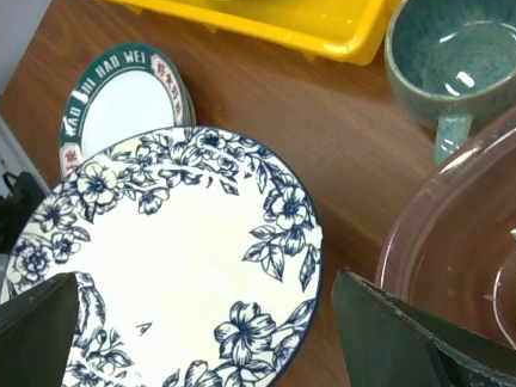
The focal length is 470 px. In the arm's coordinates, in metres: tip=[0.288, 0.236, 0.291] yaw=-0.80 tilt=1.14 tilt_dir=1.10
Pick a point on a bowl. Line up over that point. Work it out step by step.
Bowl: pixel (453, 259)
Going straight down, the gripper lands at: (404, 289)
Offset right in the image ≈ 0.036 m
Offset up in the image ≈ 0.022 m
Image right, in the arm's axes = (cos(yaw), sin(yaw)) = (cos(-0.80), sin(-0.80)) = (0.697, -0.717)
Image up, in the arm's axes = (-sin(yaw), cos(yaw)) = (0.717, 0.697)
Move = offset right * image right + offset up * image up = 0.036 * (0.697, -0.717) + 0.022 * (0.717, 0.697) = (0.041, -0.010) m
Target = tip + move = (0.288, 0.236) + (0.041, -0.010) = (0.329, 0.226) m
Distance to move = sqrt(0.041^2 + (-0.010)^2) = 0.042 m
Lined up before the move (within 0.02 m)? 0.042 >= 0.02, so no
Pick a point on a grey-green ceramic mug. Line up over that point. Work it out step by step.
Grey-green ceramic mug: pixel (477, 32)
Going straight down, the gripper lands at: (404, 289)
Offset right in the image ≈ 0.069 m
Offset up in the image ≈ 0.187 m
Image right, in the arm's axes = (cos(yaw), sin(yaw)) = (cos(-0.80), sin(-0.80)) = (0.697, -0.717)
Image up, in the arm's axes = (-sin(yaw), cos(yaw)) = (0.717, 0.697)
Move = offset right * image right + offset up * image up = 0.069 * (0.697, -0.717) + 0.187 * (0.717, 0.697) = (0.182, 0.081) m
Target = tip + move = (0.288, 0.236) + (0.182, 0.081) = (0.470, 0.317) m
Distance to move = sqrt(0.182^2 + 0.081^2) = 0.199 m
Lined up before the move (within 0.02 m)? 0.199 >= 0.02, so no
